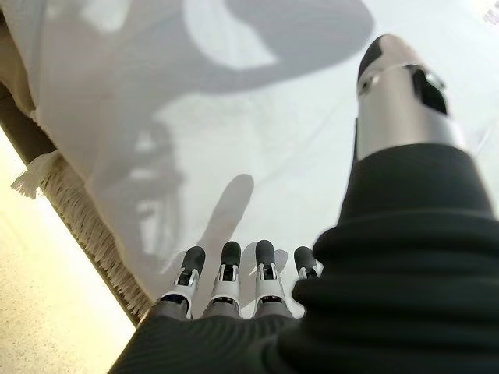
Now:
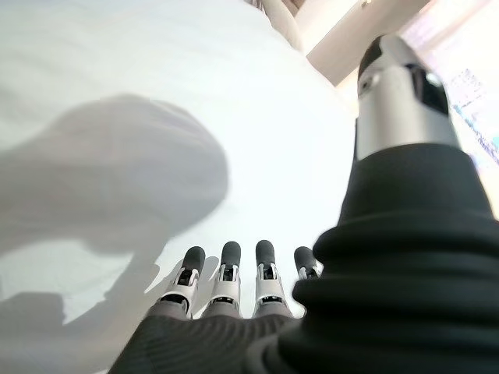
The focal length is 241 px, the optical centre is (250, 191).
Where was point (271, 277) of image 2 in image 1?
on the gripper
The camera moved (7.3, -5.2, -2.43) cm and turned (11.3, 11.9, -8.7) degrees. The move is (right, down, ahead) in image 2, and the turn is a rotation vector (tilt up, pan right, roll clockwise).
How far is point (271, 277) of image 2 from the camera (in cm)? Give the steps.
In image 1: it moves with the camera, so can't triangulate
Estimated depth ≈ 11.6 cm
